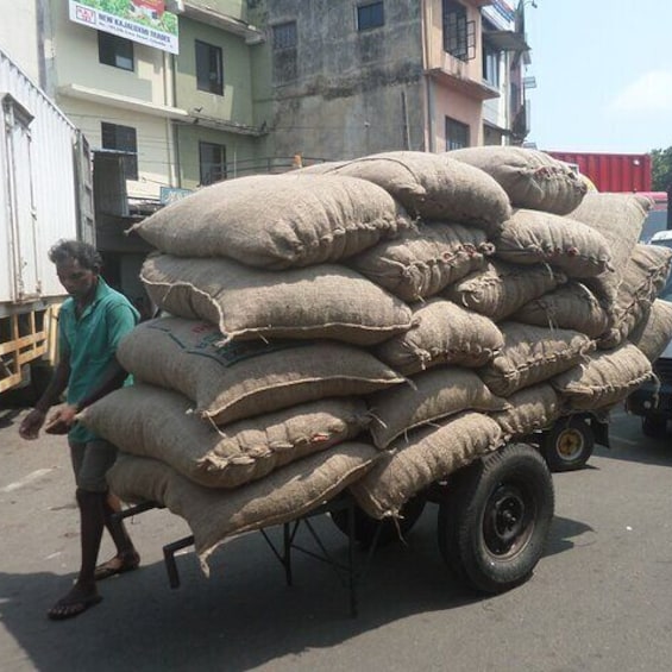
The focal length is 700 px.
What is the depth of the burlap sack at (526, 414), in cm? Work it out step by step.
Edge pixels: (501, 428), (557, 395)
Actual size ≈ 32.6 cm
Size in the image = √((557 - 501)² + (428 - 395)²) = 65 px
Distance = focal length · actual size / size in the image = 700 · 32.6 / 65 = 351.1 cm
